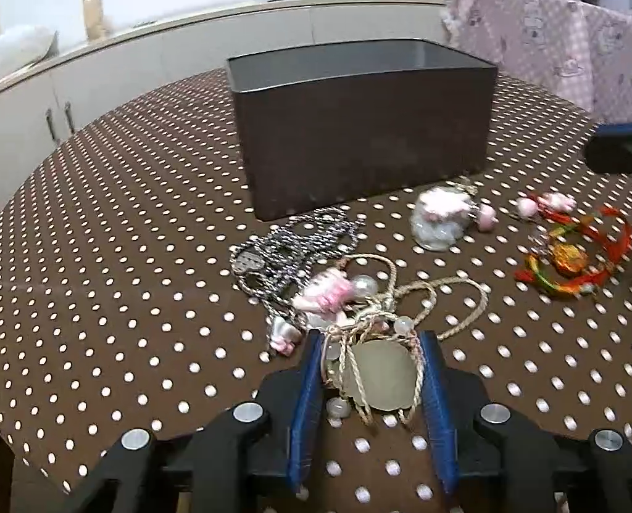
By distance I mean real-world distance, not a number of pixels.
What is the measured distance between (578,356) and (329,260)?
10.9 cm

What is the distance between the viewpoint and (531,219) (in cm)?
17.6

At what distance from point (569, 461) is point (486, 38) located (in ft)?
3.706

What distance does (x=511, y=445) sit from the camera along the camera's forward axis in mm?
61

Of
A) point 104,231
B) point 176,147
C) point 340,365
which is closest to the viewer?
point 340,365

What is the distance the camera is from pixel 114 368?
12.8cm

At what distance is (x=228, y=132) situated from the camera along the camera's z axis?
0.286 m

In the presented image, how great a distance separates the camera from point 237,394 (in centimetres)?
11.9

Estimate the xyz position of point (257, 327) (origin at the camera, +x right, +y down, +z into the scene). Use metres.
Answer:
(-0.022, 0.026, 0.140)

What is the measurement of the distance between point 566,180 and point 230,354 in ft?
0.722

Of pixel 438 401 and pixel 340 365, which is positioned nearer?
pixel 438 401

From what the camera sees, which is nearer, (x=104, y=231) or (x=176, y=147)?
(x=104, y=231)

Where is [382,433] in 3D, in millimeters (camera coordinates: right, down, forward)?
(18, 53, 105)

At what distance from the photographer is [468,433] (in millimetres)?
70

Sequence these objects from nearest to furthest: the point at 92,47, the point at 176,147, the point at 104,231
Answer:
the point at 104,231 < the point at 176,147 < the point at 92,47

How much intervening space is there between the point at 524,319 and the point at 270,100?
0.137 m

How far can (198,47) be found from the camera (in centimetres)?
85.3

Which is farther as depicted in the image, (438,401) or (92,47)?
(92,47)

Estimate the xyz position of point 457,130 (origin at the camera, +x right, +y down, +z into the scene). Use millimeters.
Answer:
(74, -68, 188)

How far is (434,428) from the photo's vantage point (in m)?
0.080

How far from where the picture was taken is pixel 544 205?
178 mm

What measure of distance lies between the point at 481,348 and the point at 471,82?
5.26 inches

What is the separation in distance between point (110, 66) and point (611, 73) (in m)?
1.261
